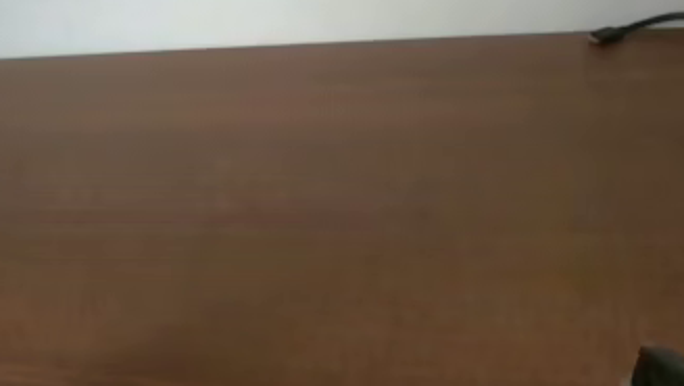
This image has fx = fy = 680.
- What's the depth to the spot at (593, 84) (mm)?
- about 521 mm
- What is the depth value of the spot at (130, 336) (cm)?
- about 34.5 cm
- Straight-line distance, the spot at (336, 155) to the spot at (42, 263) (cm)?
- about 20.0 cm
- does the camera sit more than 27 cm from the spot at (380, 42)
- yes
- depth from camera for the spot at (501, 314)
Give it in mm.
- about 340 mm
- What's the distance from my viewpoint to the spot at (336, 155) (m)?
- about 0.468 m
